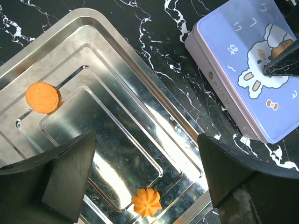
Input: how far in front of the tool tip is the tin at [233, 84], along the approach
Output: 9.9 cm.
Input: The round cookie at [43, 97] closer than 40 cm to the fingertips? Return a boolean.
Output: True
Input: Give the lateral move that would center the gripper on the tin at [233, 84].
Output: Right: 10.9 cm.
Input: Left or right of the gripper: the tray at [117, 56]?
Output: Left.
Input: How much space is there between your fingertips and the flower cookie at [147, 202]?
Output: 15.3 cm.
